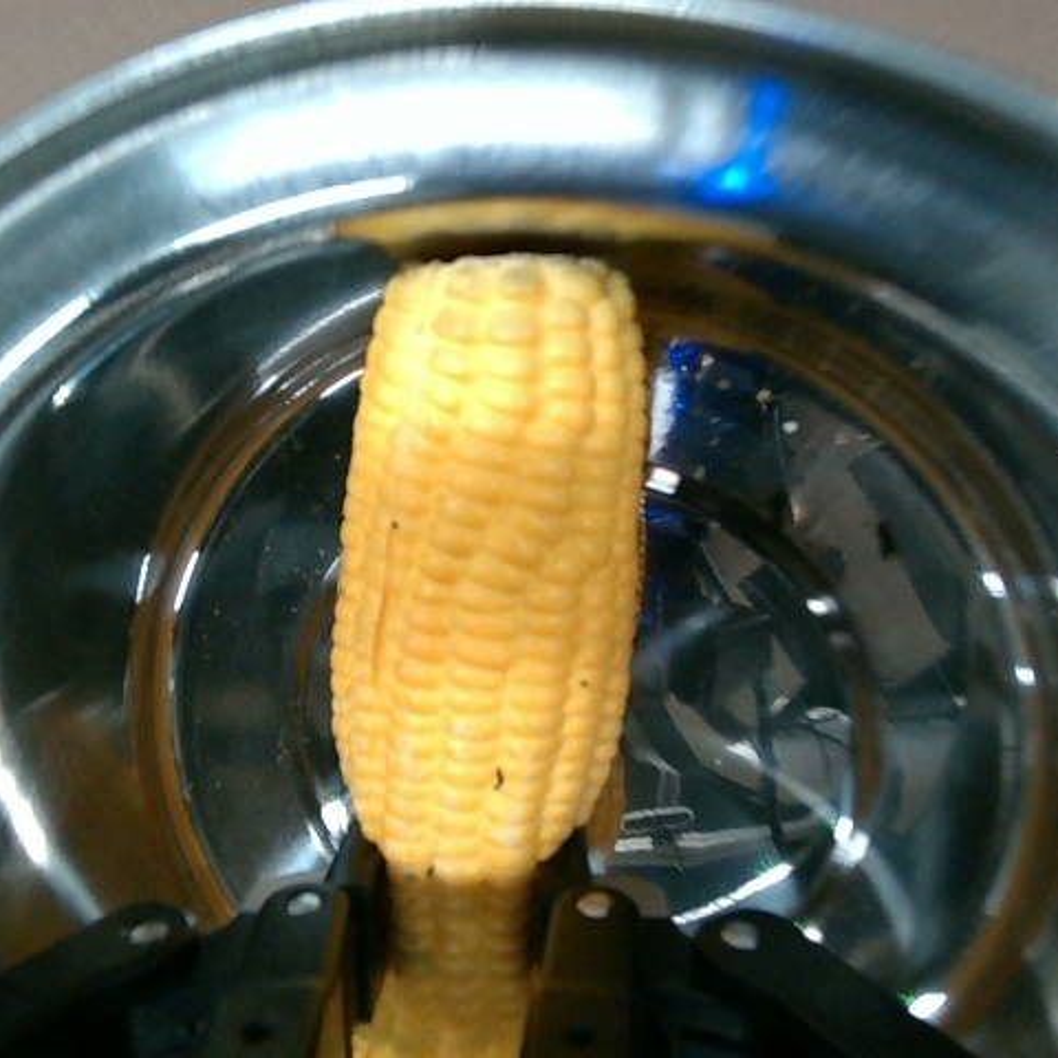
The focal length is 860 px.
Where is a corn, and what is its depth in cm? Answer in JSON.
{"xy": [490, 530], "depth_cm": 11.5}
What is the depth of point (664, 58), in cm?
9.7
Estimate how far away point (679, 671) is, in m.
0.184
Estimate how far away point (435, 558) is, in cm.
11.7
